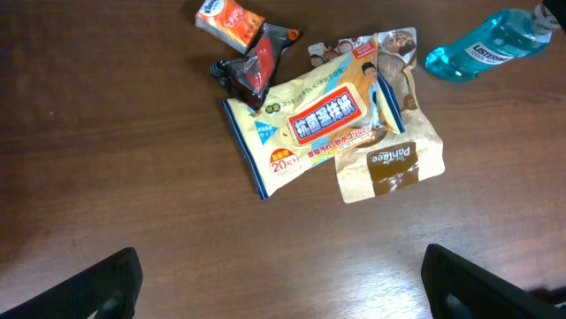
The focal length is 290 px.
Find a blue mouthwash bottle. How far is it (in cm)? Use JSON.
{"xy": [514, 35], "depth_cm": 32.9}
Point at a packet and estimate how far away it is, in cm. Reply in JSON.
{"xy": [233, 23], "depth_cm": 35.8}
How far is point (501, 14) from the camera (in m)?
0.34
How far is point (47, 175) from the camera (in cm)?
33.3
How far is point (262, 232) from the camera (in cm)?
38.0
